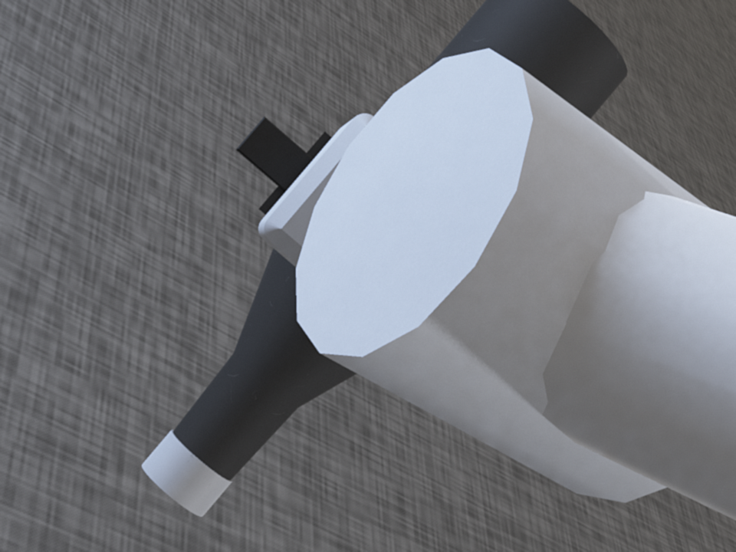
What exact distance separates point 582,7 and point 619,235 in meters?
1.794

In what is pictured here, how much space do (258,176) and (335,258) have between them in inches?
33.99

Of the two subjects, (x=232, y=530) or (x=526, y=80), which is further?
(x=232, y=530)

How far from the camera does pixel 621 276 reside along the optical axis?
233 mm

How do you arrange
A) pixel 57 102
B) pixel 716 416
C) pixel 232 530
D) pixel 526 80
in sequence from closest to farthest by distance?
pixel 716 416 < pixel 526 80 < pixel 232 530 < pixel 57 102

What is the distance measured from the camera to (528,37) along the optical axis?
1.683ft

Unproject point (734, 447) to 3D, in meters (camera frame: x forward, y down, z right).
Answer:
(0.218, 0.026, 0.056)

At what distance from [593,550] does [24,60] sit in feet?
1.902

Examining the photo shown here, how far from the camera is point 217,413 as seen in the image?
20.44 inches

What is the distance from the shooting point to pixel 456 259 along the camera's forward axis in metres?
0.231

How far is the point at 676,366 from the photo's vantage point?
0.223m

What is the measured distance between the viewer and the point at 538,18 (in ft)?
1.686

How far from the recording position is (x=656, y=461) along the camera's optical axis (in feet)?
0.765

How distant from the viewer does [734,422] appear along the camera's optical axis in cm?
21.8

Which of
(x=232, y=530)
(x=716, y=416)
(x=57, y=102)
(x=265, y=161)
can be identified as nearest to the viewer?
(x=716, y=416)

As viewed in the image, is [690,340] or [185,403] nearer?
[690,340]

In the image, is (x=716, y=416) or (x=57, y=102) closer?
(x=716, y=416)

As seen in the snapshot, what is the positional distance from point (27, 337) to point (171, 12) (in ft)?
1.409

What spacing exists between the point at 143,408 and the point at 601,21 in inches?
51.23

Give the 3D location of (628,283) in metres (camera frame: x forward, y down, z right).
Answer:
(0.232, 0.001, 0.043)

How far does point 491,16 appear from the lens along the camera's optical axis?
523 mm

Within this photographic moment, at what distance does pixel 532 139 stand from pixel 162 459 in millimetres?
320

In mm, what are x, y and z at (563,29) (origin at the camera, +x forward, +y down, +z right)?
(512, -89, 71)
